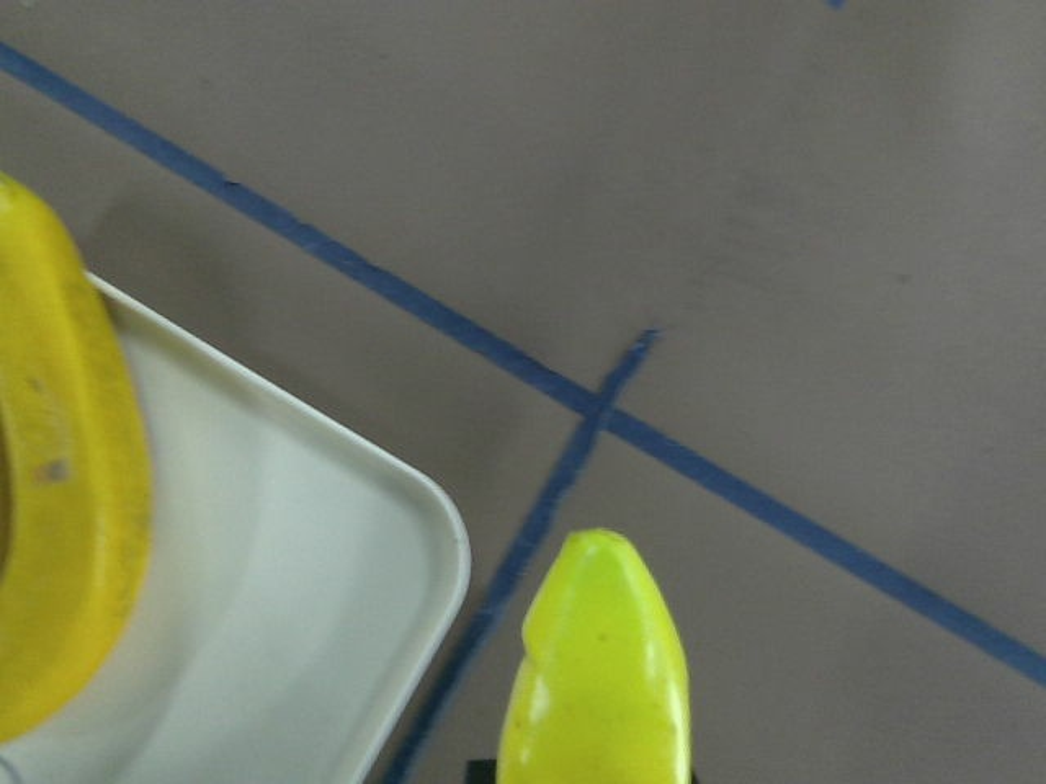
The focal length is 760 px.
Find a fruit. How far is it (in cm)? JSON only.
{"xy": [600, 693], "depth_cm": 15.0}
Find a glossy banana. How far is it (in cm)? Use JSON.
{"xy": [74, 453], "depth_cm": 23.3}
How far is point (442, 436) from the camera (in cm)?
28.2
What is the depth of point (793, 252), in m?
0.300
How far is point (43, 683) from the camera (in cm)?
23.0
